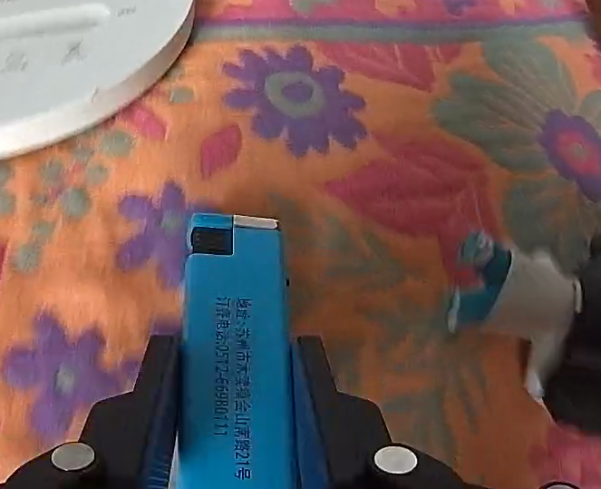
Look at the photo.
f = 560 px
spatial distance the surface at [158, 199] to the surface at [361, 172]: 2.4 in.
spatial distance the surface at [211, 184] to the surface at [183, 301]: 1.5 in.
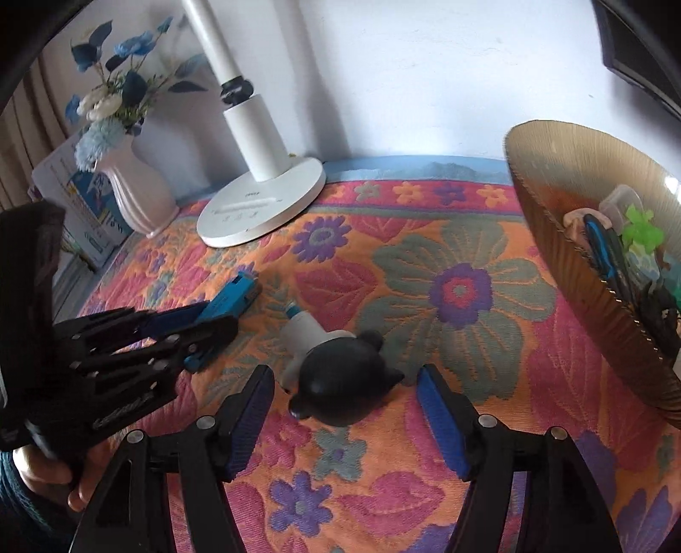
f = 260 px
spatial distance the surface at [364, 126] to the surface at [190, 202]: 11.1 in.
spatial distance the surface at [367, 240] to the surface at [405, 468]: 5.8 in.
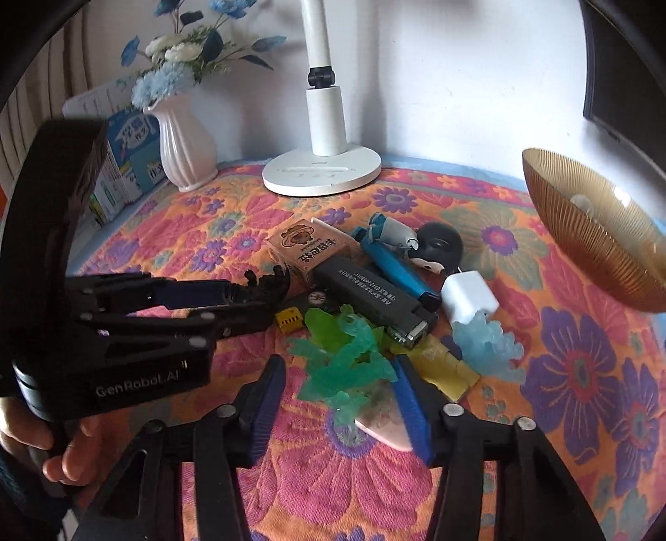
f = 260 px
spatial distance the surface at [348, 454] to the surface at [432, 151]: 16.4 in.
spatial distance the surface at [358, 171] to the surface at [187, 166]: 10.0 in.
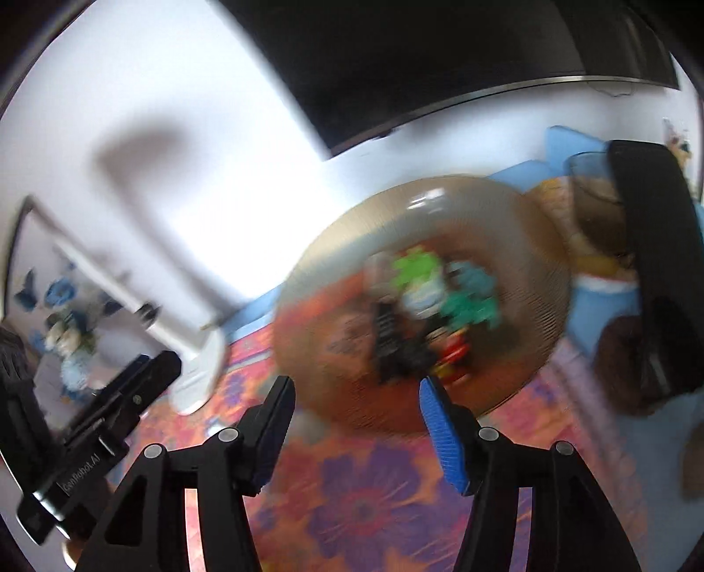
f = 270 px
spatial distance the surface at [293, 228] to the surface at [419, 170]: 8.2 in.
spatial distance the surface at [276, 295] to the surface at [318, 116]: 11.7 in.
